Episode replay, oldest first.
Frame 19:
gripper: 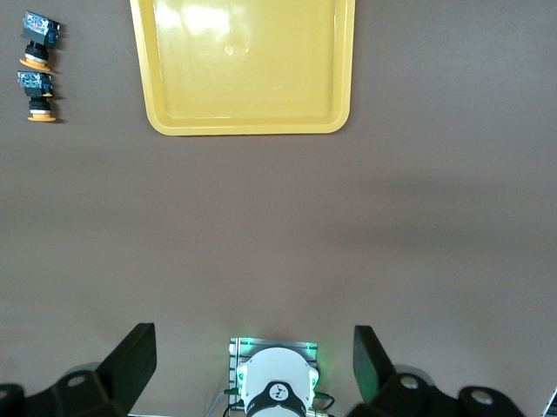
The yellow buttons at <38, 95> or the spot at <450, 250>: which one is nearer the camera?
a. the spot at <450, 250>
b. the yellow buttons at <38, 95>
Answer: b.
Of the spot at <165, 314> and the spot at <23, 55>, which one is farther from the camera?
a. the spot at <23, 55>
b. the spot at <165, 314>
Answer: b.
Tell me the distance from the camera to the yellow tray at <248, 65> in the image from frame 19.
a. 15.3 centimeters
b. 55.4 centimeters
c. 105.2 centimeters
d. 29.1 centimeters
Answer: b.
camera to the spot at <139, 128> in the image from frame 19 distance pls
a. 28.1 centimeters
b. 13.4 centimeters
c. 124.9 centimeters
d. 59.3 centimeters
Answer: d.
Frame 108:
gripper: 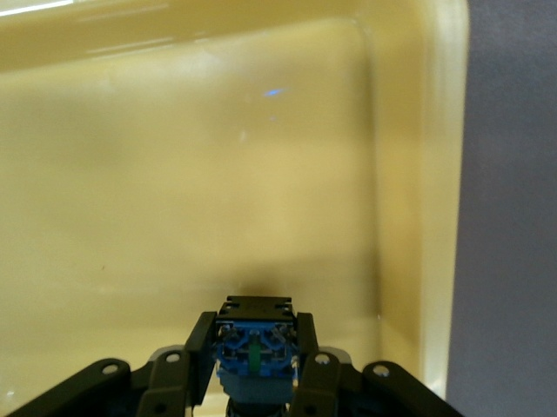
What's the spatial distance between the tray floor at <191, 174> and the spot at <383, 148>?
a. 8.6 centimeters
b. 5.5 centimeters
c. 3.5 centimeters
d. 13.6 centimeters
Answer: a.
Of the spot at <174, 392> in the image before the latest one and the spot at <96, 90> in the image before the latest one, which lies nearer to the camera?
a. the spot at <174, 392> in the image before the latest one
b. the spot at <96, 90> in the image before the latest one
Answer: b.
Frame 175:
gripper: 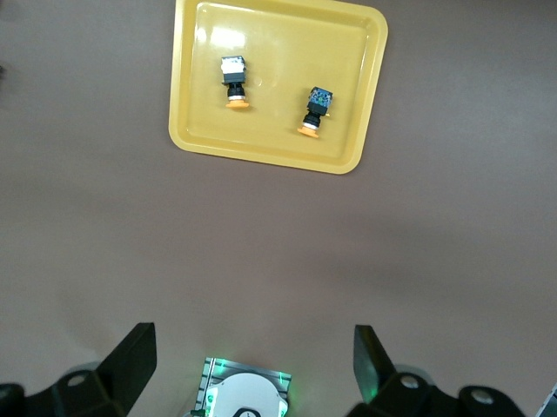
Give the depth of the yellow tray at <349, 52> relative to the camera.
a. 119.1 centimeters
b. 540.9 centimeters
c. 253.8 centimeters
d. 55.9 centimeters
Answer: d.
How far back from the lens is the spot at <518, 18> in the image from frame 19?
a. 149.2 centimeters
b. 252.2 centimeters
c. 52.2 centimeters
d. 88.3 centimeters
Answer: c.
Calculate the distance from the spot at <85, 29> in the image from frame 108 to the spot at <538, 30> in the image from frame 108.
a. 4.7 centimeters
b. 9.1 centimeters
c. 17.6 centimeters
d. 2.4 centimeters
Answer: c.
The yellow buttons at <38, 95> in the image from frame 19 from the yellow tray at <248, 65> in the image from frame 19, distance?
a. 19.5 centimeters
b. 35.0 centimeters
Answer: b.
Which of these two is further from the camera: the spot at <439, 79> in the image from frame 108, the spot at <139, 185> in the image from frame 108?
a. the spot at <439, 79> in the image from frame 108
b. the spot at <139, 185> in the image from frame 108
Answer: b.
